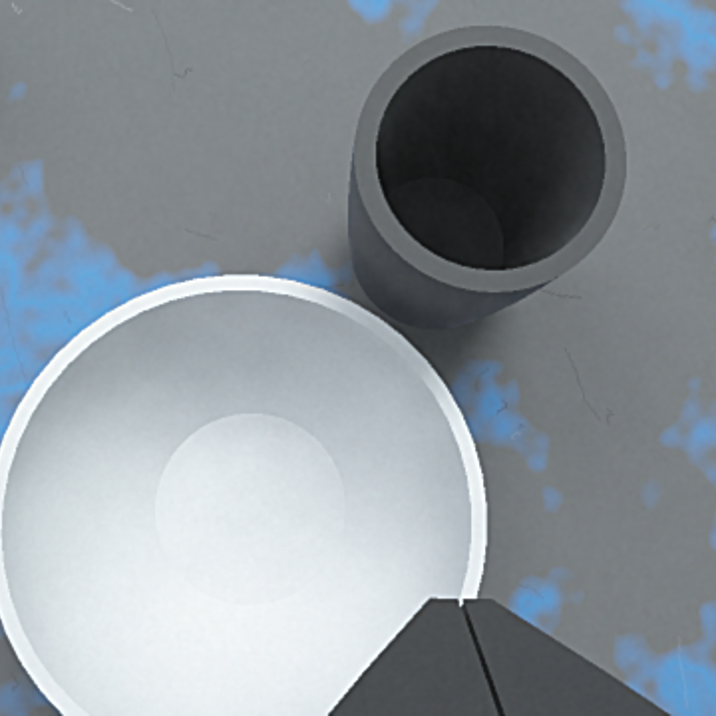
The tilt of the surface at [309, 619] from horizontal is 39 degrees.
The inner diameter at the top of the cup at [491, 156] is 4.1 centimeters.
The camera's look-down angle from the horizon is 83 degrees.
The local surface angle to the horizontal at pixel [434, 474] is 63 degrees.
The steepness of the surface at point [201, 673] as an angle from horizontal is 49 degrees.
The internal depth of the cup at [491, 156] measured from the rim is 6.7 centimeters.
